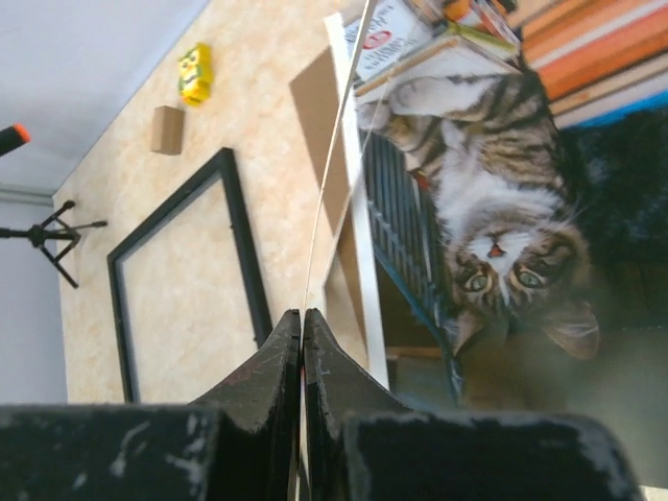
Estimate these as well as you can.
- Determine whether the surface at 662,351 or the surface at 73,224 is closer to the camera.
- The surface at 662,351, it seems.
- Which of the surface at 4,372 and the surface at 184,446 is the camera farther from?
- The surface at 4,372 sits farther back.
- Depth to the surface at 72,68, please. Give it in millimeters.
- 661 millimetres or so.
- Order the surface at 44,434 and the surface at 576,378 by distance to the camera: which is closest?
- The nearer one is the surface at 44,434.
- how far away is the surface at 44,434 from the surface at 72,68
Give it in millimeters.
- It's about 788 millimetres.
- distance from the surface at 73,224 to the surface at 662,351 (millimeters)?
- Roughly 921 millimetres in a straight line.
